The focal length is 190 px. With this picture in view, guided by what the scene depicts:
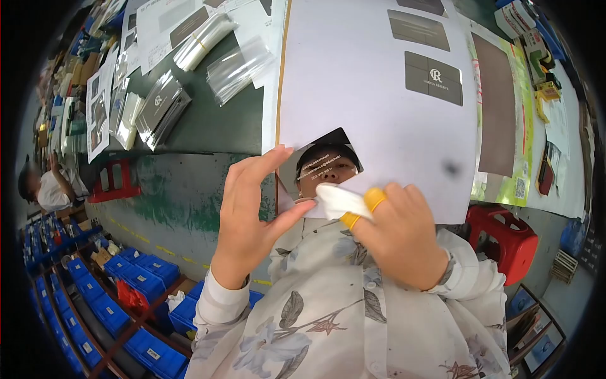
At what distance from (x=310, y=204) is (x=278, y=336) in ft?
0.50

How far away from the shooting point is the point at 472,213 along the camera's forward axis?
2.669ft

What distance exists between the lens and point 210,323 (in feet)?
0.73

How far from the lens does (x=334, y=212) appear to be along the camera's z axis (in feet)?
0.64

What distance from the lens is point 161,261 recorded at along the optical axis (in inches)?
48.11

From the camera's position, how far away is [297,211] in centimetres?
20.5

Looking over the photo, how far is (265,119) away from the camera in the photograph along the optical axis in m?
0.21

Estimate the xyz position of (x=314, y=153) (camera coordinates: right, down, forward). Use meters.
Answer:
(0.008, -0.093, 0.433)

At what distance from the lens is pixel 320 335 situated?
0.16 metres

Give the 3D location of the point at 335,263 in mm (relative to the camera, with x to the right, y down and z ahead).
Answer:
(40, 115, 306)

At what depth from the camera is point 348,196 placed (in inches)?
7.60

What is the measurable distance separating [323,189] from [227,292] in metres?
0.18

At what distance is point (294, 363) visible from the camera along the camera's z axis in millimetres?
135

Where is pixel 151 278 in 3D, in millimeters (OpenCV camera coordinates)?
(-1115, 590, 905)

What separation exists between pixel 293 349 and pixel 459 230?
1137mm

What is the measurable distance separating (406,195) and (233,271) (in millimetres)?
200

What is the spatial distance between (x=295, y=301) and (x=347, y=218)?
121mm
